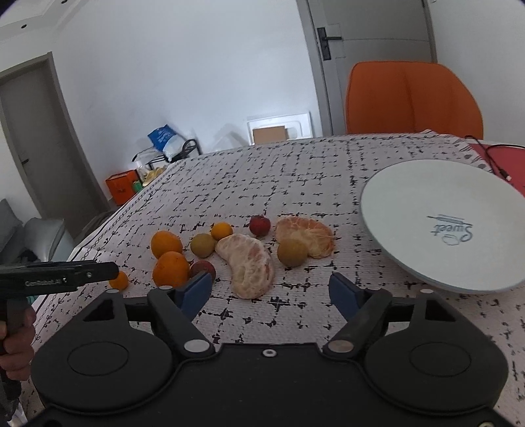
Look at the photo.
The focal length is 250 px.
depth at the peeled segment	22.6 cm
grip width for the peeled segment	4.1 cm
